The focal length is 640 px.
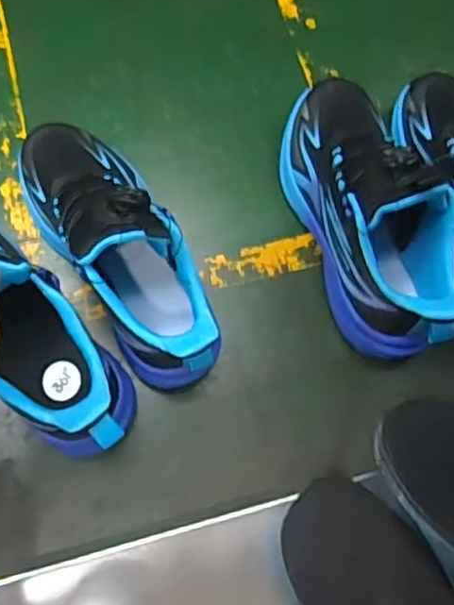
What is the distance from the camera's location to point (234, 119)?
0.570 meters

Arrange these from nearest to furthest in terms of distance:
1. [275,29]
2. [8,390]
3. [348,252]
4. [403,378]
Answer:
1. [8,390]
2. [348,252]
3. [403,378]
4. [275,29]

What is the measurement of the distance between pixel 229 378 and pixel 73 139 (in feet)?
0.754

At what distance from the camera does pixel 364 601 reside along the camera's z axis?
0.435m

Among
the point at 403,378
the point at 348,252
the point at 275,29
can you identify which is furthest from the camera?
the point at 275,29

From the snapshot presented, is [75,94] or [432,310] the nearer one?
[432,310]

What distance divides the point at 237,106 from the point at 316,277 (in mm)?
175

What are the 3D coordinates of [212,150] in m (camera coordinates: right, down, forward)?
(-0.013, -0.136, 0.558)

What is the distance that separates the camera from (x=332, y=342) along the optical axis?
53.4 centimetres

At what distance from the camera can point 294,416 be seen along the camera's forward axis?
0.516 m

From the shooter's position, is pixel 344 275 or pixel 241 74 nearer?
pixel 344 275

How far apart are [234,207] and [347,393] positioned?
0.177 metres

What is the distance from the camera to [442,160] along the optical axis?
0.515 m

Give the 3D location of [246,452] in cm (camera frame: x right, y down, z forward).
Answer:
(1.4, 11.2, 50.4)

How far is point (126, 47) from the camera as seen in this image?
585 mm

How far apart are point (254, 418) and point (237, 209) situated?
17.4cm

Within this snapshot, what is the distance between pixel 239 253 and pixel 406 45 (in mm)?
285

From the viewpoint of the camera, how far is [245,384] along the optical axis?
0.515m

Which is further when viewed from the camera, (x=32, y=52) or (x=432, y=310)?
(x=32, y=52)

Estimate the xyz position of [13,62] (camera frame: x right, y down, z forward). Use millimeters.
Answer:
(-201, -225, 560)

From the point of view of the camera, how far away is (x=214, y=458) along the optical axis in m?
0.503

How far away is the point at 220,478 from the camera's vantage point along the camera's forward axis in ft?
1.639

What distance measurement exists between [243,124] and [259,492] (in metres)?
0.309
